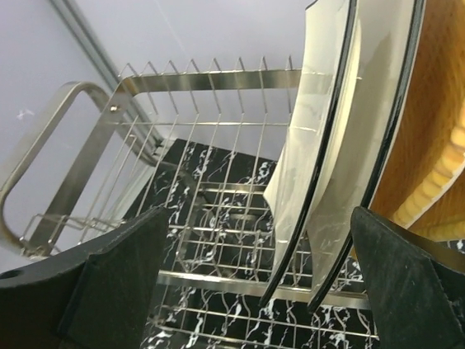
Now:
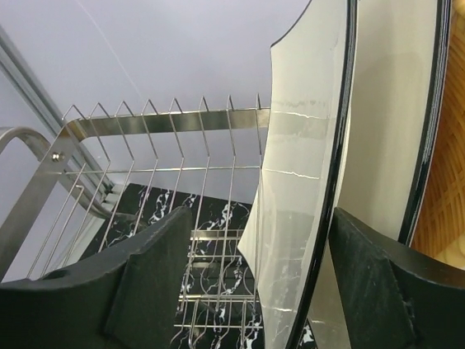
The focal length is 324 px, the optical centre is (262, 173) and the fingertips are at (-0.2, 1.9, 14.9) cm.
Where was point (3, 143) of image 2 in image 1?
[72, 96]
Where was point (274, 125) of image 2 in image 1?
[303, 85]
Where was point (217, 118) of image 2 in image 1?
[251, 78]
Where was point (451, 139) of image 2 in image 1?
[442, 100]
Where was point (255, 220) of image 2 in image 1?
[278, 178]
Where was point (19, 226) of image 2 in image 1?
[86, 166]
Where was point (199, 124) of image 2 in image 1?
[235, 83]
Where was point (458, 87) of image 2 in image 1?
[452, 52]
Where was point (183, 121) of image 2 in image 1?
[221, 80]
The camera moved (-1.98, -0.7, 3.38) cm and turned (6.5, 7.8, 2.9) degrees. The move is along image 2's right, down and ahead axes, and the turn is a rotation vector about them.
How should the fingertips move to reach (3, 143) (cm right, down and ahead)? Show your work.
Same point in image 1: (72, 96)
Lens distortion: small
Without the rotation = (72, 96) rotated by (-6.5, -7.8, -2.9) degrees = (9, 140)
Disparity in x = 9 − 3 = 6 px, too small to triangulate
Depth by eye ≈ 28.4 cm
Right of the camera ≈ -23.0 cm
Down from the camera ≈ -2.7 cm
Offset = (right, down, depth) − fingertips = (-23.0, -2.7, 28.4) − (-0.2, 1.9, 14.9) = (-22.8, -4.6, 13.5) cm
If I closed now, would that point be between the fingertips? no
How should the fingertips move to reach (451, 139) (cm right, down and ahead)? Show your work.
Same point in image 1: (442, 100)
Lens distortion: small
Without the rotation = (442, 100) rotated by (-6.5, -7.8, -2.9) degrees = (383, 134)
Disparity in x = 383 − 451 = -68 px
Pixels from centre = 383 − 262 = 121 px
Depth = (focal length × move right − pixels from centre × move ahead) / disparity = (324 × (-1.98) − 121 × 3.38) / (-68) = (-641.52 − 408.98) / (-68) = -1050.5 / (-68) = 15.4 cm
Right of the camera = (x − centre x) × depth / focal length = (451 − 262) × 15.4 / 324 = 9.0 cm
Down from the camera = (y − centre y) × depth / focal length = (139 − 173) × 15.4 / 324 = -1.6 cm
Offset = (right, down, depth) − fingertips = (9.0, -1.6, 15.4) − (-0.2, 1.9, 14.9) = (9.2, -3.5, 0.5) cm
If I closed now, would that point be between the fingertips? no
